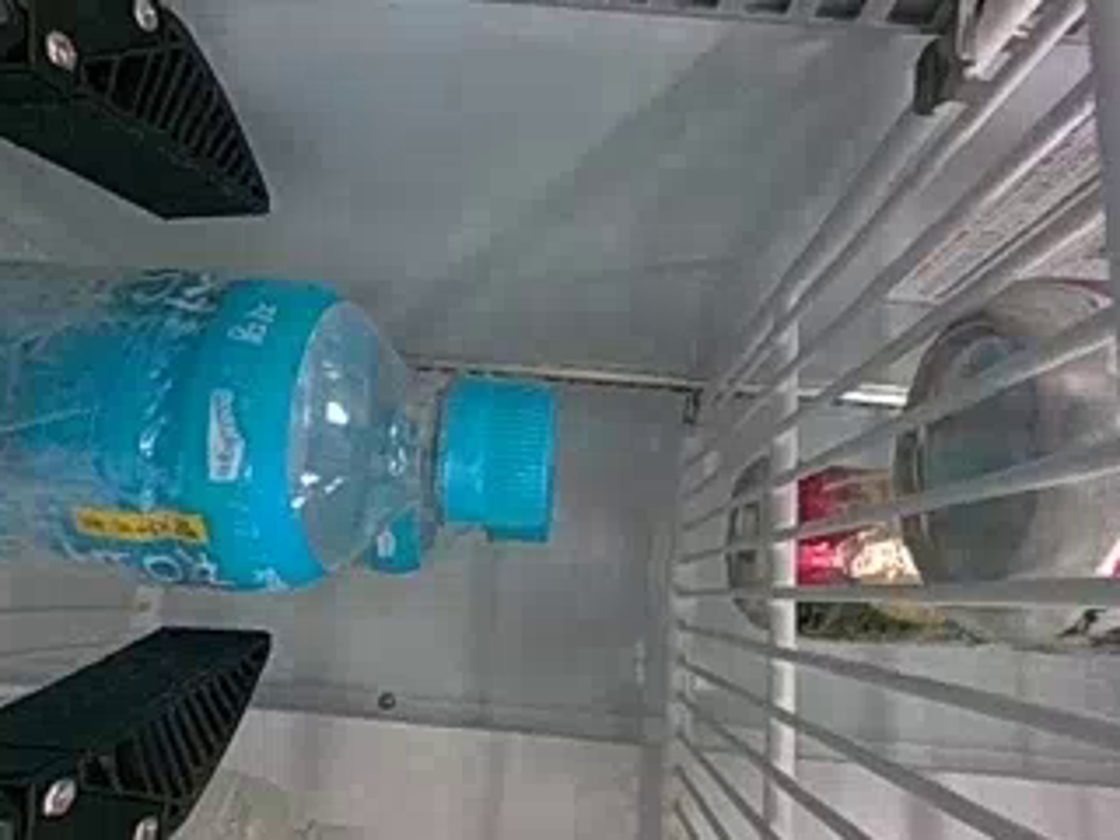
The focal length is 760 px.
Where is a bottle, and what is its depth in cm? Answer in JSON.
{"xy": [173, 432], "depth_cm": 13.0}
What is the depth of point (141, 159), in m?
0.149
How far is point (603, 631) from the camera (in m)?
0.426
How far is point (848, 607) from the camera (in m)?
0.261
